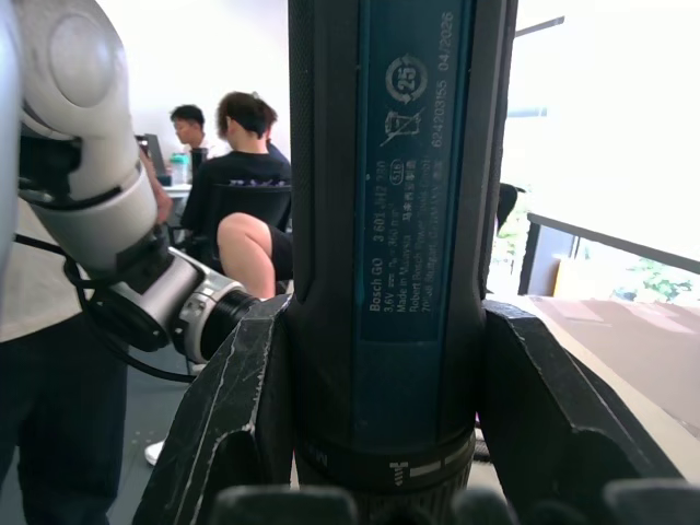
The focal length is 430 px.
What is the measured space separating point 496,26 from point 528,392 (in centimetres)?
5.4

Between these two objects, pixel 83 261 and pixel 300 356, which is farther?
pixel 83 261

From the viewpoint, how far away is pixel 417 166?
0.063m

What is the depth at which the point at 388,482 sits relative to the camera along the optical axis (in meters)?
0.077

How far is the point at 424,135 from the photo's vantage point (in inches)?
2.44

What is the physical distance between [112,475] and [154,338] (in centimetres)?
74.2

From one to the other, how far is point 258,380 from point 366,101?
4.3cm

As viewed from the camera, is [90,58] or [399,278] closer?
[399,278]

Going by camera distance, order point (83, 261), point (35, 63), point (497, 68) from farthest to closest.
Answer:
point (83, 261) → point (35, 63) → point (497, 68)

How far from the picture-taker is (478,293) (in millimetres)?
74

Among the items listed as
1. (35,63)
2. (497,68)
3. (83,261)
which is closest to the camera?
(497,68)

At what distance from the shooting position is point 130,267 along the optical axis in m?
0.302

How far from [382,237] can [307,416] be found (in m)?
0.038

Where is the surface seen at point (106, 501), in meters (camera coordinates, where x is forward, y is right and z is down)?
(0.861, -0.500, 0.493)

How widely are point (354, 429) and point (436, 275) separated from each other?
0.031m

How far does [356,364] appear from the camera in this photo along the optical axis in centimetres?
7.2

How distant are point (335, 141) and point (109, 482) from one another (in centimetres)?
103.8

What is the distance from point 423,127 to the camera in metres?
0.062

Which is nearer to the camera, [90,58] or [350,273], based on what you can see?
[350,273]

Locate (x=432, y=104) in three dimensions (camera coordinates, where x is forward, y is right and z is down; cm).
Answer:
(6.1, 1.2, -2.2)

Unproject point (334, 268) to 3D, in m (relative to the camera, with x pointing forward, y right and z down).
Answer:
(0.068, -0.003, 0.001)

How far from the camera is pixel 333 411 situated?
76 millimetres

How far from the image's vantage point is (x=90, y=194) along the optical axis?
9.82 inches
